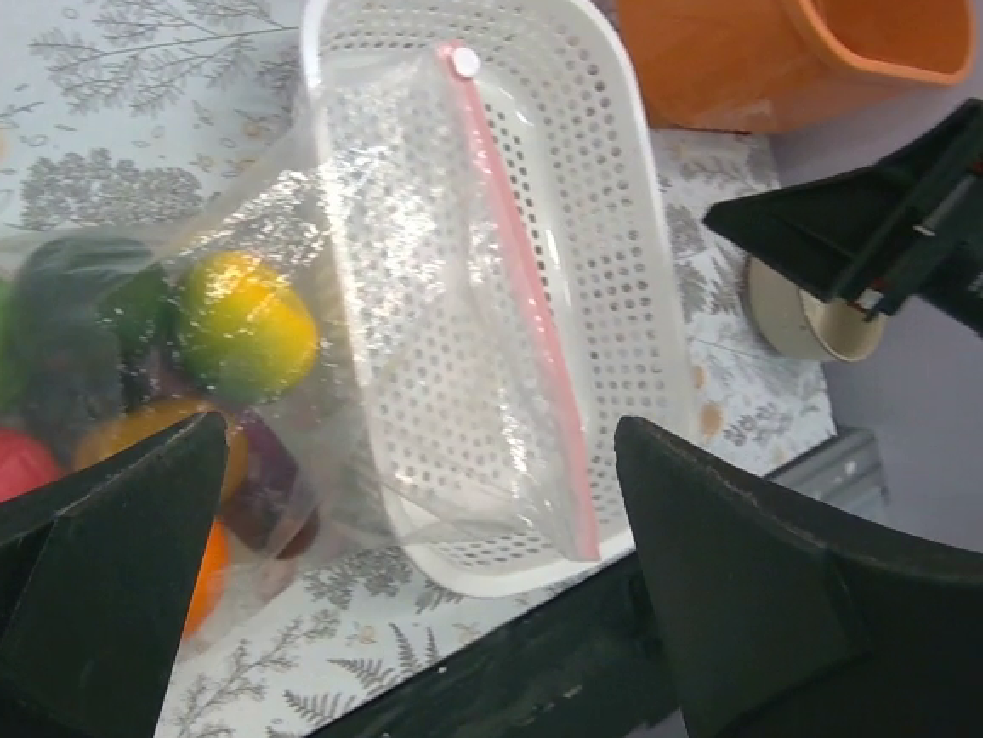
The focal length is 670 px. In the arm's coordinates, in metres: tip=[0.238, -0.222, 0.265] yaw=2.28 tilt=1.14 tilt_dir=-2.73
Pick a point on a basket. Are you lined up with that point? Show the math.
Basket: at (558, 89)
Where the gripper would land, going straight down: (175, 450)
Gap right in the image ≈ 0.232 m
Gap up in the image ≈ 0.256 m
Image right, in the arm's axes = (cos(yaw), sin(yaw)) = (cos(2.28), sin(2.28)) = (-0.651, 0.759)
Image up, in the arm's axes = (-sin(yaw), cos(yaw)) = (-0.759, -0.651)
Move = gap right × image right + gap up × image up = 0.232 × (-0.651, 0.759) + 0.256 × (-0.759, -0.651) = (-0.345, 0.009) m
Target = tip + move = (0.238, -0.222) + (-0.345, 0.009) = (-0.107, -0.213) m
Length of the move = √((-0.345)² + 0.009²) = 0.345 m
Lined up (within 0.02 m)? 0.345 ≥ 0.02, so no
